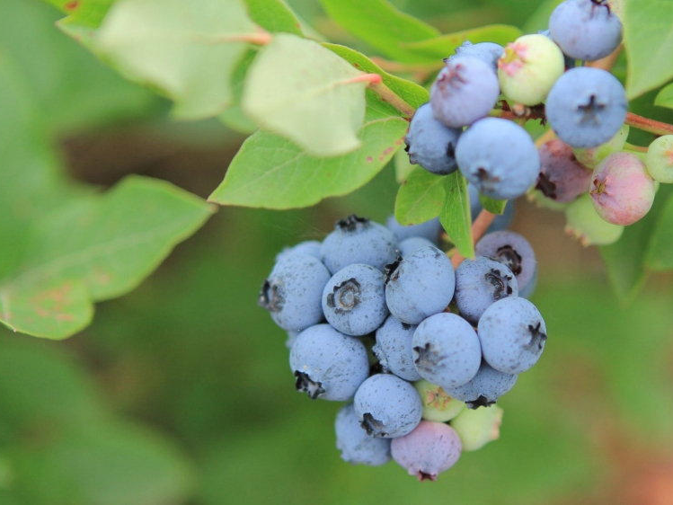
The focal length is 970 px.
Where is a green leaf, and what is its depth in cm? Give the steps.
Pixel: (303, 170)
Opposite edges: (211, 195), (402, 145)
Span in pixels = sqrt((402 - 211)^2 + (195 - 145)^2) = 197 px
Real span: about 3.7 cm
Depth = focal length * real span / span in pixels = 970 * 3.7 / 197 = 18.2 cm
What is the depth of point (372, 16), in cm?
23.8
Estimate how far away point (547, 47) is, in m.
0.169
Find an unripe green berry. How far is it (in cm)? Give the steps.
Pixel: (530, 68)
Opposite edges: (509, 99), (550, 39)
Span in pixels = sqrt((550 - 509)^2 + (99 - 39)^2) = 73 px
Real span: about 1.3 cm
Depth = focal length * real span / span in pixels = 970 * 1.3 / 73 = 17.3 cm
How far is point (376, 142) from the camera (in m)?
0.183
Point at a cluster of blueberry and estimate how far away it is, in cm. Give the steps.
Pixel: (408, 337)
Opposite edges: (268, 278), (513, 380)
Span in pixels = sqrt((513 - 268)^2 + (380 - 278)^2) = 265 px
Real span: about 5.1 cm
Depth = focal length * real span / span in pixels = 970 * 5.1 / 265 = 18.7 cm
